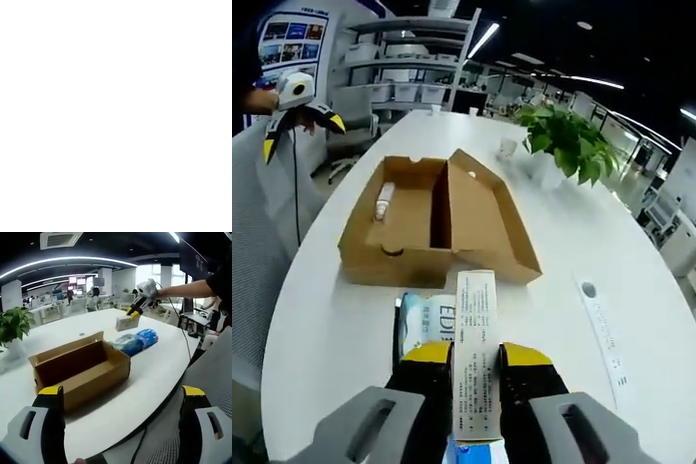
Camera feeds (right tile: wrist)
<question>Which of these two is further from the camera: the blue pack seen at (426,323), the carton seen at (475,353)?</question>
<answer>That's the blue pack.</answer>
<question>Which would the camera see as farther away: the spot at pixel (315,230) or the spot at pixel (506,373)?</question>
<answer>The more distant is the spot at pixel (315,230).</answer>
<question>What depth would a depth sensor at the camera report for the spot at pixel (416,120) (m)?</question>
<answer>Maybe 1.098 metres.</answer>
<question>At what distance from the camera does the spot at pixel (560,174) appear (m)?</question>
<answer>I'd say 0.631 metres.</answer>
